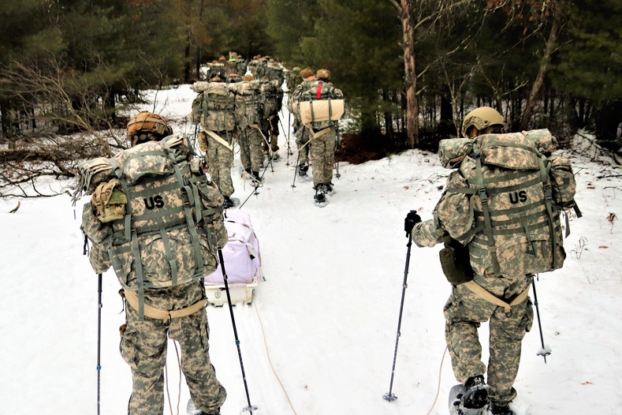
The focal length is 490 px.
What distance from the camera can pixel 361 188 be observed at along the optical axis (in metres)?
10.2

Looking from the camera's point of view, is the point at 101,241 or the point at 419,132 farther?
the point at 419,132

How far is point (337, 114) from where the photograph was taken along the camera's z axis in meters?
8.77

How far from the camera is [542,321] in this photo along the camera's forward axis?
4971 mm

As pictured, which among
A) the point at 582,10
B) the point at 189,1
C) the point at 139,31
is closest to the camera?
the point at 582,10

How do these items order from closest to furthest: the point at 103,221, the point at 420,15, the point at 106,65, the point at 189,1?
the point at 103,221 < the point at 420,15 < the point at 106,65 < the point at 189,1

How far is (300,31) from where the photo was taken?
68.0 feet

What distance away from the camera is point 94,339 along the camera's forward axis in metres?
4.97

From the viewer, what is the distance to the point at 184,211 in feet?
10.4

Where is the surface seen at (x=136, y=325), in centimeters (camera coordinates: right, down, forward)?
(-117, 79, 319)

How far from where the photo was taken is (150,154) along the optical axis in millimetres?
3068

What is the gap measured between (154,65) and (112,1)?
2.79 m

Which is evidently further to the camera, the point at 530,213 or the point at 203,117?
the point at 203,117

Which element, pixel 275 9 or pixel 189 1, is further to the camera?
pixel 189 1

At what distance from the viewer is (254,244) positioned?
616 centimetres

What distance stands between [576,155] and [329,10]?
6.33 m

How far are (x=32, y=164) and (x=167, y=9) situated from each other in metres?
12.1

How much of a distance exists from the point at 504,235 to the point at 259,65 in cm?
1721

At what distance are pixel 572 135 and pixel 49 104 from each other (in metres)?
12.4

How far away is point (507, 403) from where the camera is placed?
368 centimetres

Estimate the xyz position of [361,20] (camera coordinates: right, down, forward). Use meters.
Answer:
(1.14, -4.27, 11.34)

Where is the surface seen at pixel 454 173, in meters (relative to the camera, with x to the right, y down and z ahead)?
(0.96, -0.23, 3.36)

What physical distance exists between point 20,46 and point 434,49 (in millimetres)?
10969
